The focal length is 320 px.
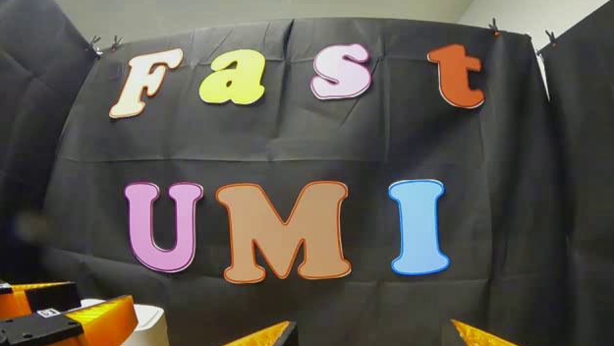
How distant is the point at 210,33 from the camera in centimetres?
126.0

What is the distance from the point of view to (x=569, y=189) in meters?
0.760

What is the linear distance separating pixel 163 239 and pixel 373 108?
78.8 centimetres

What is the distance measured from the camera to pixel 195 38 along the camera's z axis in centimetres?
126.8

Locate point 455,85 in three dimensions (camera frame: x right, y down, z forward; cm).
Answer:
(47.4, -34.5, 96.0)

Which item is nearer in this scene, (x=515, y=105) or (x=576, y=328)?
(x=576, y=328)

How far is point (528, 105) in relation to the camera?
0.888 metres

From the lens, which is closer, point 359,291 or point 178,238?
point 359,291

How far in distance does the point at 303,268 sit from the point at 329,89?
627 mm

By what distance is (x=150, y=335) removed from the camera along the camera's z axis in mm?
444

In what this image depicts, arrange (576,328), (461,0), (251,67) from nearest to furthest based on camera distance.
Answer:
(576,328) < (251,67) < (461,0)

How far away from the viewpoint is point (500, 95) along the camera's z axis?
0.909m

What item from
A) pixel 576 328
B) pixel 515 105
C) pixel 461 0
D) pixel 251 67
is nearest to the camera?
pixel 576 328

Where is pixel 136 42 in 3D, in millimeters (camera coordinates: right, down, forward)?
(-904, -767, 1368)

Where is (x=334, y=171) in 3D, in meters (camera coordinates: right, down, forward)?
(0.077, -0.006, 0.902)

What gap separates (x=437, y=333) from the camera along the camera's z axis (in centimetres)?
71.5

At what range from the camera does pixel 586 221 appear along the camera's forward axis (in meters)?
0.673

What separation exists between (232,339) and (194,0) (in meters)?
2.246

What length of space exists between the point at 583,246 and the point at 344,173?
0.759 metres

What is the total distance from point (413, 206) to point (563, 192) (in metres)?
0.498

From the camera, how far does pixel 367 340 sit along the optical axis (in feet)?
2.462

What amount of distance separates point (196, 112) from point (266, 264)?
624mm

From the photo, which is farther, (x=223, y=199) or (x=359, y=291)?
(x=223, y=199)
